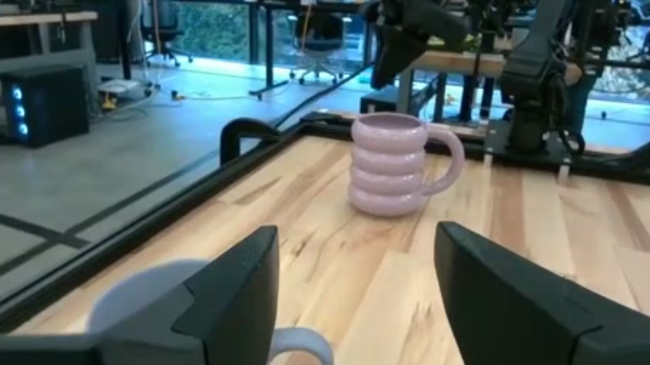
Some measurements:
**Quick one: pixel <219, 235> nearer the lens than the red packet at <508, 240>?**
I can't spot any red packet.

